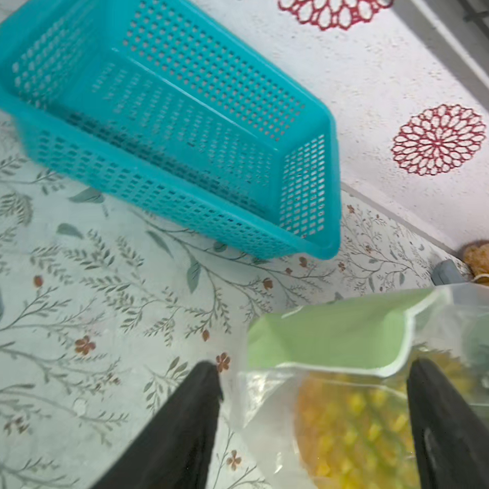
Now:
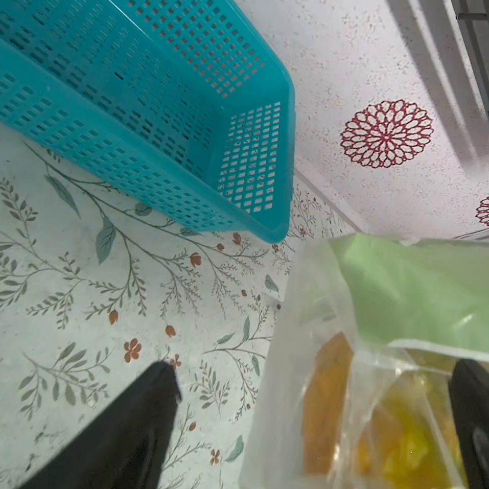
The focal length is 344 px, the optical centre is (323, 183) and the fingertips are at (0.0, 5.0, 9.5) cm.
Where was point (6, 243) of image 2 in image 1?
[126, 284]
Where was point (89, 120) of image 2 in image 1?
[167, 183]
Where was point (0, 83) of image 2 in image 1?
[109, 170]
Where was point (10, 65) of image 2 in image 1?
[113, 156]
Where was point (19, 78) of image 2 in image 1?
[119, 164]
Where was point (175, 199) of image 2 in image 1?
[240, 233]
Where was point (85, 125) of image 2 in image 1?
[165, 188]
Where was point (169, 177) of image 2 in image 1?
[232, 216]
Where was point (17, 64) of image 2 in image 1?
[116, 155]
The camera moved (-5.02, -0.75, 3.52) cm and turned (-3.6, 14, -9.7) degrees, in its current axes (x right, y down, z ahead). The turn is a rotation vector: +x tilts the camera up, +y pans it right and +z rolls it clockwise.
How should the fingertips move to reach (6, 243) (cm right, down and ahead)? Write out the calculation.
Match in image 1: (126, 284)
Lens distortion: small, but non-square pixels can throw off triangulation
Depth by eye ≈ 23.9 cm
Right of the camera ≈ -22.0 cm
Down from the camera ≈ 3.9 cm
From the fingertips = (right, down, depth) - fingertips = (-22.0, 3.9, 23.9) - (0.0, 5.0, 9.5) = (-22.0, -1.1, 14.4) cm
Is that point where the fingertips would close? no
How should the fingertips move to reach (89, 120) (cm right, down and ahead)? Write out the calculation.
Match in image 1: (167, 183)
Lens distortion: small
Without the rotation = (167, 183) rotated by (3.6, -14, 9.7) degrees = (54, 121)
Disparity in x = 54 - 89 = -35 px
Pixels from centre = 54 - 323 = -269 px
Depth = (focal length · move right - pixels from centre · move ahead) / disparity = (344 · (-5.02) - (-269) · 3.52) / (-35) = (-1726.88 - (-946.88)) / (-35) = -780 / (-35) = 22.3 cm
Right of the camera ≈ -15.1 cm
Down from the camera ≈ -3.9 cm
From the fingertips = (right, down, depth) - fingertips = (-15.1, -3.9, 22.3) - (0.0, 5.0, 9.5) = (-15.1, -8.9, 12.8) cm
Is that point where the fingertips would close? no
